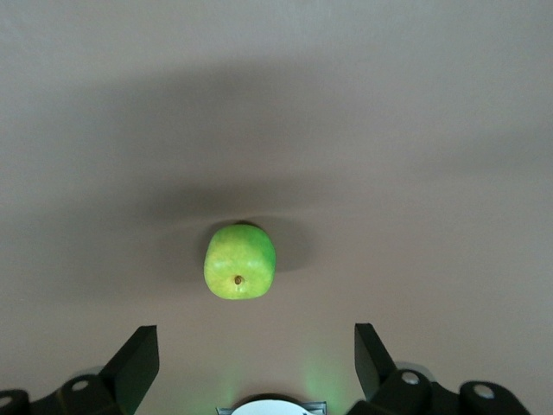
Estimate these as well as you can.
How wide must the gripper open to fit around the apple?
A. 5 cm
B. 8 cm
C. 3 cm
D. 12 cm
B
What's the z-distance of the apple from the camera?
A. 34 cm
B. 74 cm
A
